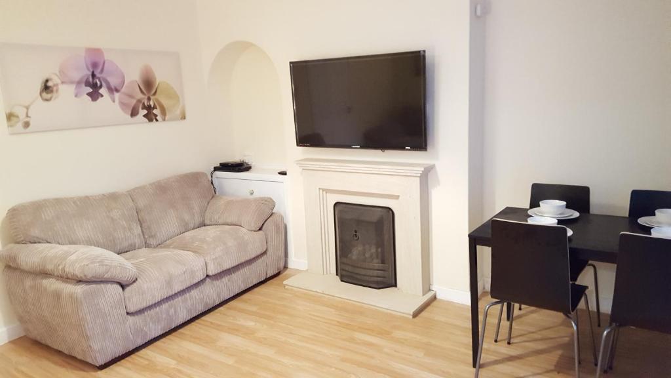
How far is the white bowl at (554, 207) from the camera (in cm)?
275.6
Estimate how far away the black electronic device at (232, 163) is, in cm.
464.1
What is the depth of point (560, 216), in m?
2.785
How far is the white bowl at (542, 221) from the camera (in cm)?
263.1
